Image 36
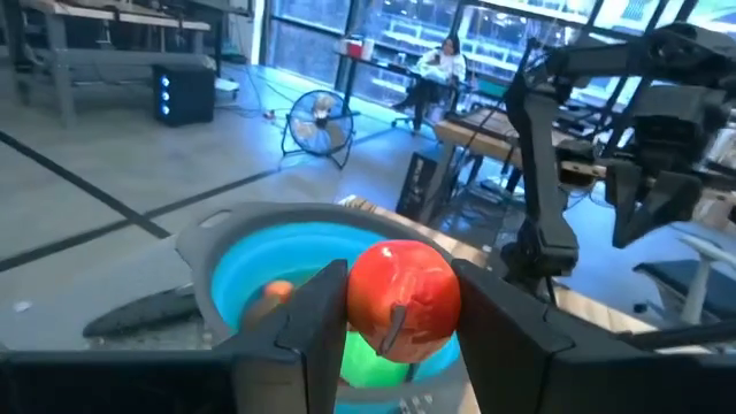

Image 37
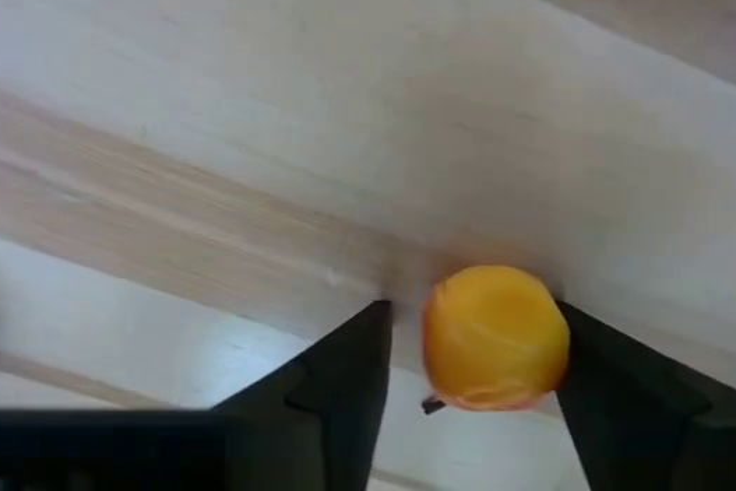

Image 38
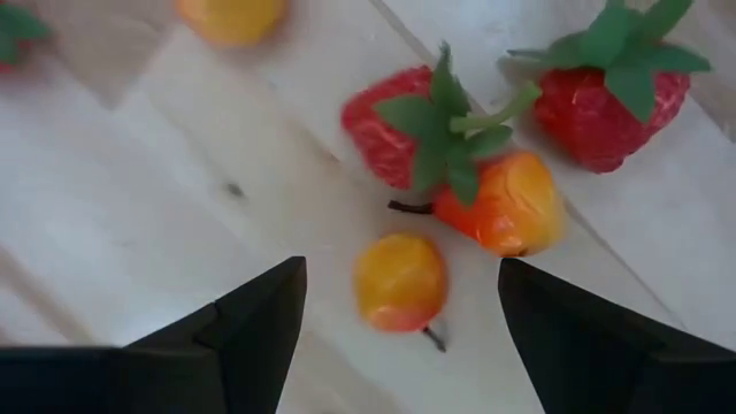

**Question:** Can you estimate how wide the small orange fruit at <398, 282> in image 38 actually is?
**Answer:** 2.7 cm

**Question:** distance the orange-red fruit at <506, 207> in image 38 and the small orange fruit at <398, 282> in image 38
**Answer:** 3.5 cm

